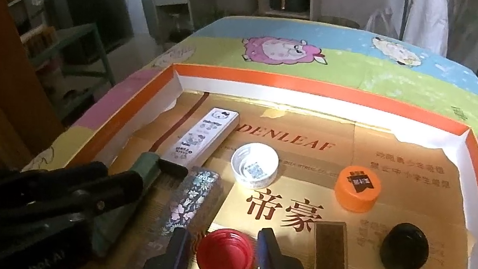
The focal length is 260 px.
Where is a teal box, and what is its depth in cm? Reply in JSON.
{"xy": [146, 166], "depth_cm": 17.5}
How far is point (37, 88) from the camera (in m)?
0.215
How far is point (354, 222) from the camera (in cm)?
14.3
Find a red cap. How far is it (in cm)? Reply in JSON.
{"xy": [226, 256], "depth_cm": 13.4}
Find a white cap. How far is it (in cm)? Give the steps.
Position in the image: (256, 168)
Opposite edges: (230, 165), (279, 165)
Size in pixels = 279 - 230 = 49 px
True size ~ 3.1 cm
Depth = focal length * true size / size in pixels = 260 * 3.1 / 49 = 16.4 cm
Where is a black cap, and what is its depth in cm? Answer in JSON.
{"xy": [405, 248], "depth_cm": 11.4}
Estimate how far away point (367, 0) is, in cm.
132.1
